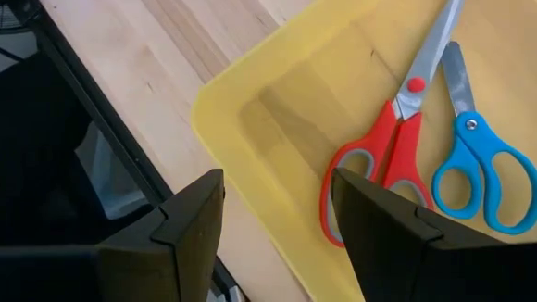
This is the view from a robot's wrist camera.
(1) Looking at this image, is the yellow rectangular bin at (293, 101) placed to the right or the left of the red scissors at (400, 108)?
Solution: left
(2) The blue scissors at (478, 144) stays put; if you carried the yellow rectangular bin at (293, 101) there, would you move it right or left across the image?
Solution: right
